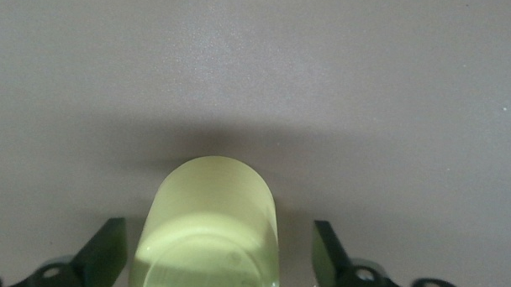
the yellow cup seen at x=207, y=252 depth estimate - 4.6 in.
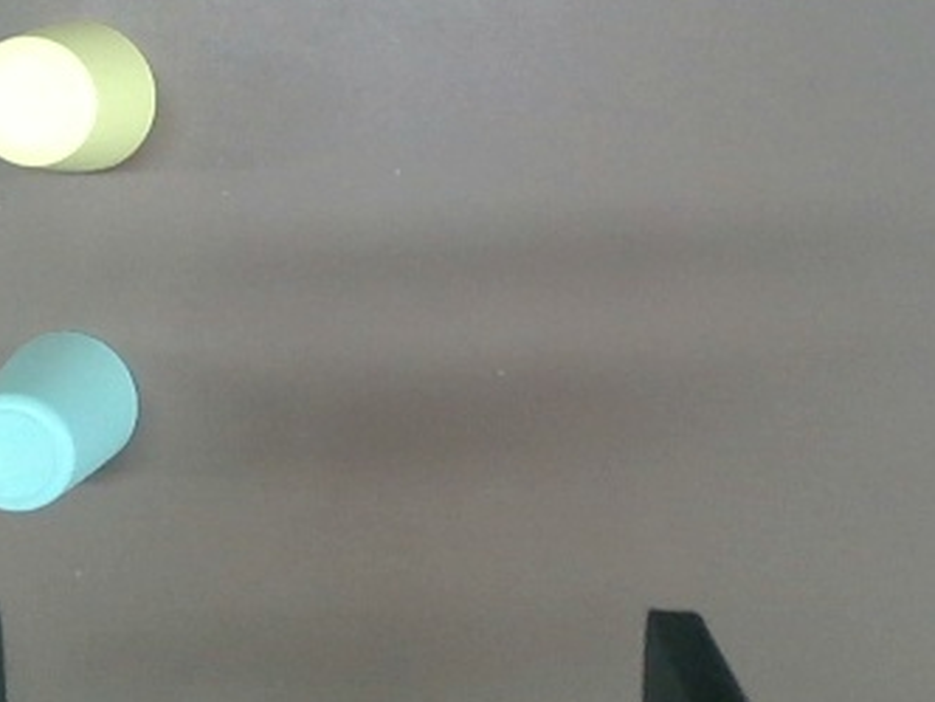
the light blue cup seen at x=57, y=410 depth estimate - 19.6 in.
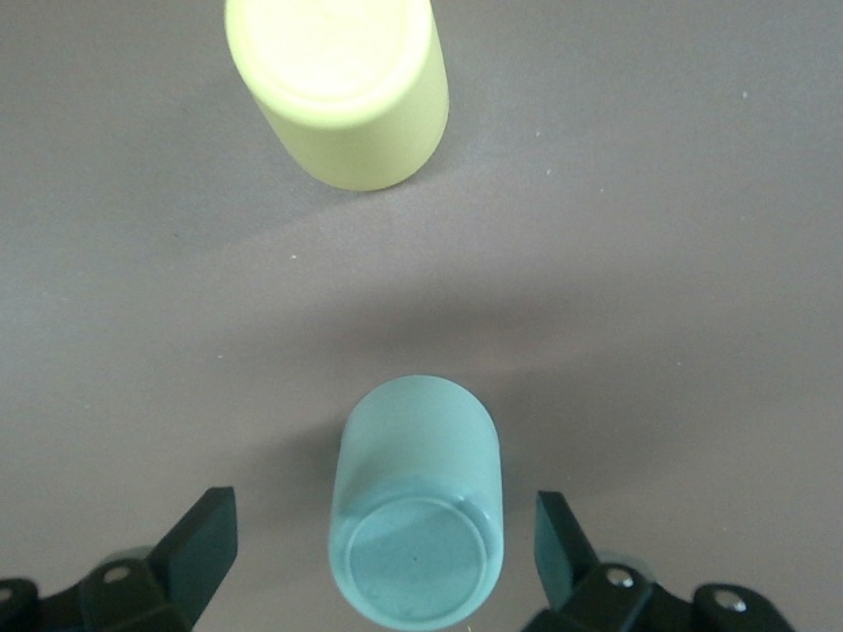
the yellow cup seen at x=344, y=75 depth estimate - 5.5 in.
